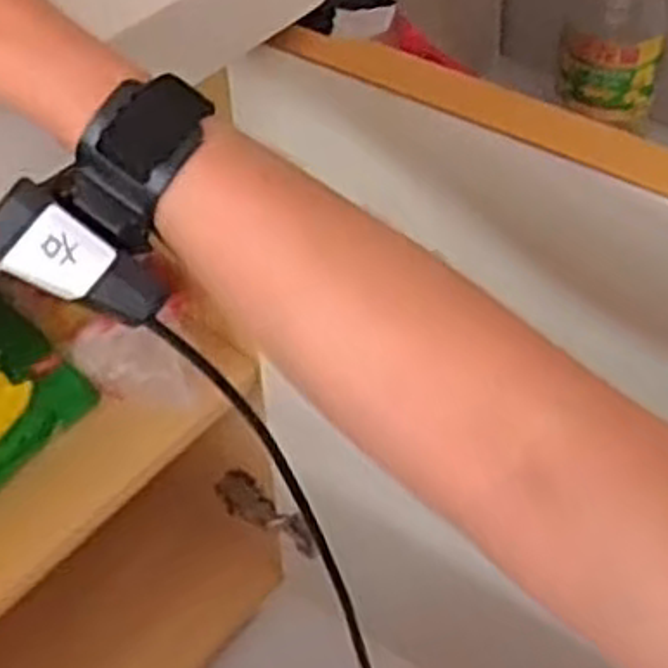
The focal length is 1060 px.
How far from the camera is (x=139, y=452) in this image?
73.6 centimetres

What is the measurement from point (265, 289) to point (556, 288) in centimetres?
21.9

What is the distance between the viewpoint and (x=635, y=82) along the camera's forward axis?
4.970ft

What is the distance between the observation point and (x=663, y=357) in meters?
0.531

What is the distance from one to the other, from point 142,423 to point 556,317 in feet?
1.031

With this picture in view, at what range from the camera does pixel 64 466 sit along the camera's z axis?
0.735 m

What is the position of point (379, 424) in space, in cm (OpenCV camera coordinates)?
(1.7, 3.2, 38.5)

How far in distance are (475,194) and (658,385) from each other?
13.6cm

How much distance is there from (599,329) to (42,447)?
390mm

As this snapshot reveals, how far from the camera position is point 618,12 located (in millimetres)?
1464

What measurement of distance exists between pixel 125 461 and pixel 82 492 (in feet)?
0.109

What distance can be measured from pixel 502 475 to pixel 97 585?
0.766m

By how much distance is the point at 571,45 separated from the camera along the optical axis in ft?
5.028

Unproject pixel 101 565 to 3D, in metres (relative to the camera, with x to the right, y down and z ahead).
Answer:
(-0.218, 0.214, 1.055)

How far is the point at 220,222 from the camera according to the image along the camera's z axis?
38.3cm

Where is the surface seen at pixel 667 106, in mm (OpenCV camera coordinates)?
(520, -353, 1584)

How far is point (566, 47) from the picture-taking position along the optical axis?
5.060 ft

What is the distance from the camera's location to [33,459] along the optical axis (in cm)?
73.9
